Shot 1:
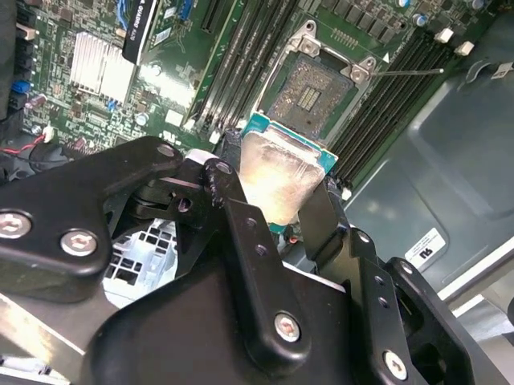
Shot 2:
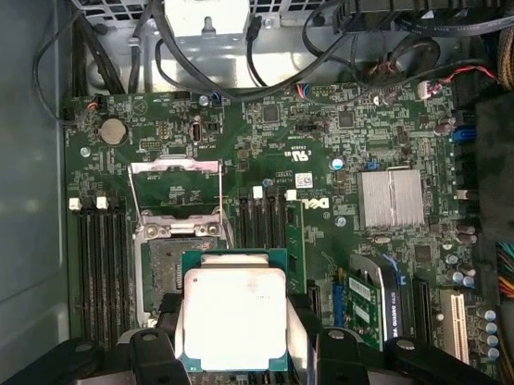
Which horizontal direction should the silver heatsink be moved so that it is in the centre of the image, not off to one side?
left

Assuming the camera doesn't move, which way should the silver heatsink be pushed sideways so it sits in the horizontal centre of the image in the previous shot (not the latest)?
right

